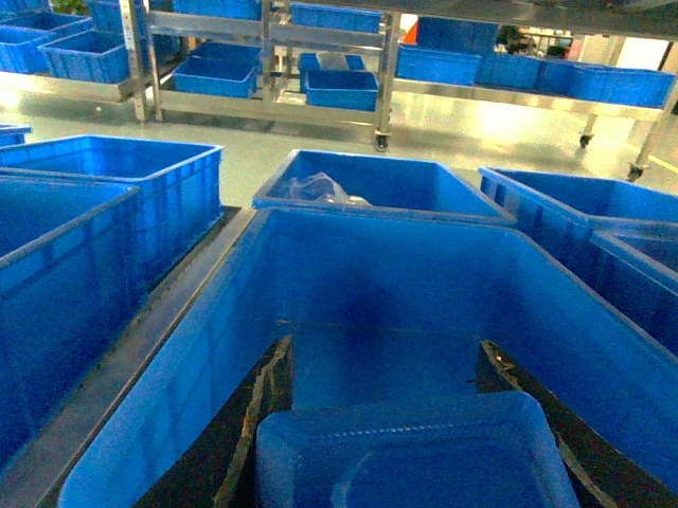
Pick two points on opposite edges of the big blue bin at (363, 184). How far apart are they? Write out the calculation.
Physical size ≈ 34.6 cm
Edge pixels: (269, 178), (481, 193)
Apparent size = sqrt((481 - 269)^2 + (193 - 178)^2) = 213 px
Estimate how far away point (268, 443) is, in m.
0.062
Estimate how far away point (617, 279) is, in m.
0.510
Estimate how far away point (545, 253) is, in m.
0.450
